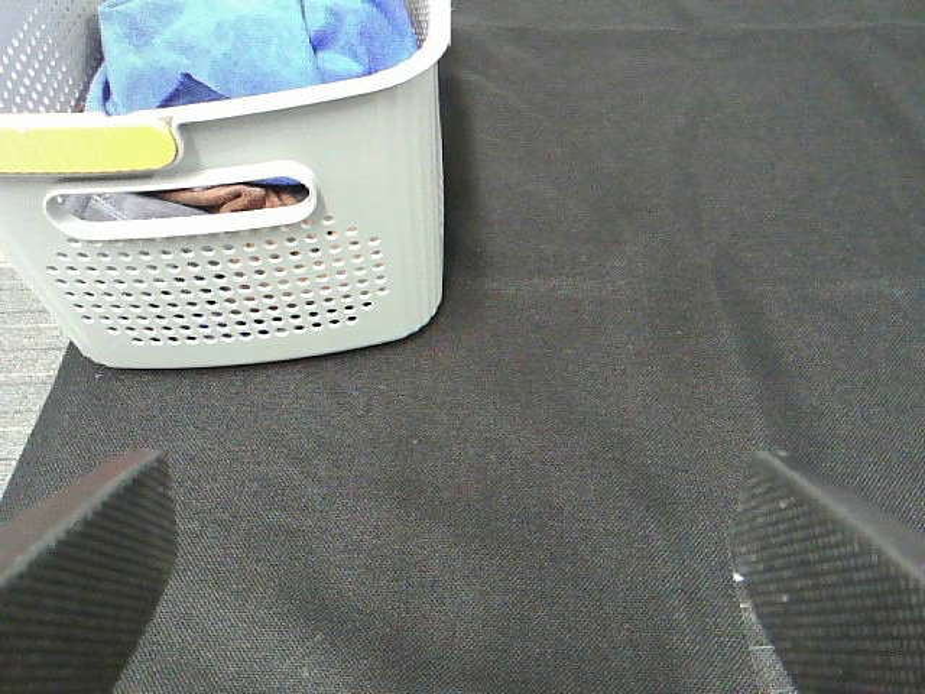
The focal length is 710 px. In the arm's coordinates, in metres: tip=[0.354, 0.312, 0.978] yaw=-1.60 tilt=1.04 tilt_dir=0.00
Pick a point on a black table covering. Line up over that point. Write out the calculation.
Black table covering: pixel (607, 289)
Where the gripper would land: below the image
Offset right in the image ≈ 0.090 m
Offset up in the image ≈ 0.261 m
Image right, in the arm's axes = (cos(yaw), sin(yaw)) = (cos(-1.60), sin(-1.60)) = (-0.029, -1.000)
Image up, in the arm's axes = (-sin(yaw), cos(yaw)) = (1.000, -0.029)
Move = offset right · image right + offset up · image up = 0.090 · (-0.029, -1.000) + 0.261 · (1.000, -0.029) = (0.258, -0.098) m
Goal = tip + move = (0.354, 0.312) + (0.258, -0.098) = (0.612, 0.214) m
Length of the move = √(0.258² + (-0.098)²) = 0.276 m
Lined up before moving (within 0.02 m)? 0.276 ≥ 0.02, so no
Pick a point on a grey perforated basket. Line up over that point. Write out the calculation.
Grey perforated basket: pixel (247, 273)
Where the gripper would land: below the image
Offset right in the image ≈ -0.117 m
Offset up in the image ≈ 0.202 m
Image right, in the arm's axes = (cos(yaw), sin(yaw)) = (cos(-1.60), sin(-1.60)) = (-0.029, -1.000)
Image up, in the arm's axes = (-sin(yaw), cos(yaw)) = (1.000, -0.029)
Move = offset right · image right + offset up · image up = -0.117 · (-0.029, -1.000) + 0.202 · (1.000, -0.029) = (0.205, 0.111) m
Goal = tip + move = (0.354, 0.312) + (0.205, 0.111) = (0.559, 0.423) m
Length of the move = √(0.205² + 0.111²) = 0.233 m
Lined up before moving (within 0.02 m)? 0.233 ≥ 0.02, so no
